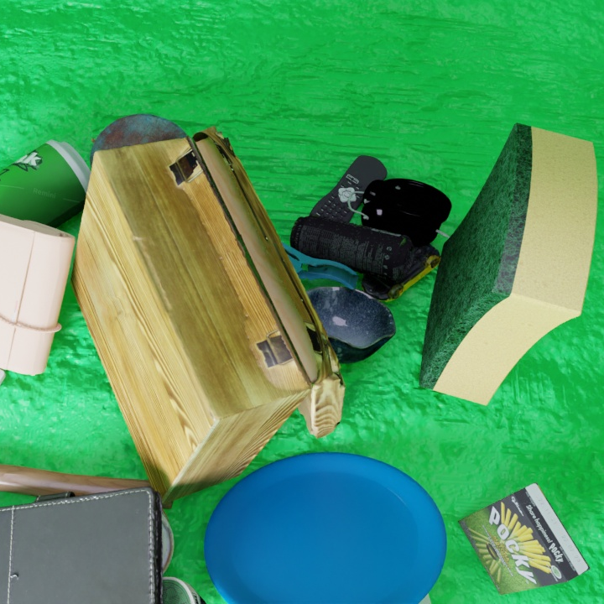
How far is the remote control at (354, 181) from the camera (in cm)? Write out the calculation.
Edge pixels: (377, 159), (327, 218)
Real span across the line of sight ≈ 9.7 cm
Span in the image = √((377 − 327)² + (218 − 159)²) = 77 px
Focal length ≈ 770 px
Depth = focal length × real span ÷ span in the image = 770 × 9.7 ÷ 77 = 97.0 cm
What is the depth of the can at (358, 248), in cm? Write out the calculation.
Edge pixels: (291, 230), (408, 261)
Real span across the line of sight ≈ 13.9 cm
Span in the image = √((408 − 291)² + (261 − 230)²) = 121 px
Depth = focal length × real span ÷ span in the image = 770 × 13.9 ÷ 121 = 88.5 cm
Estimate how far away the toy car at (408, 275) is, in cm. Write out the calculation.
Edge pixels: (366, 293), (440, 254)
Real span across the line of sight ≈ 9.8 cm
Span in the image = √((440 − 366)² + (293 − 254)²) = 84 px
Depth = focal length × real span ÷ span in the image = 770 × 9.8 ÷ 84 = 89.8 cm
